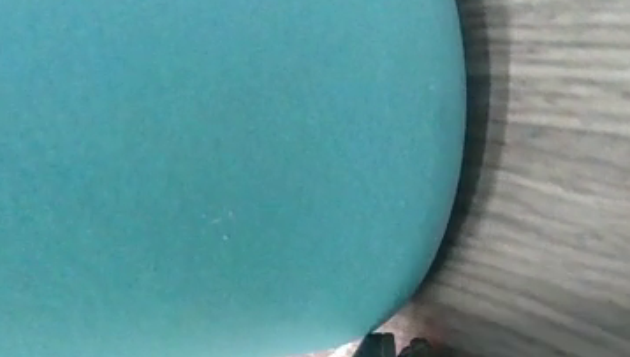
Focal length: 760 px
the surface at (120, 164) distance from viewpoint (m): 0.100
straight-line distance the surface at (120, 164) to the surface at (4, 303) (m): 0.023
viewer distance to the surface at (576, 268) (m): 0.111
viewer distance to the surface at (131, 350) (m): 0.114
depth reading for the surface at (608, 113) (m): 0.105
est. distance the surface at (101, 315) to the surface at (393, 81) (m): 0.054
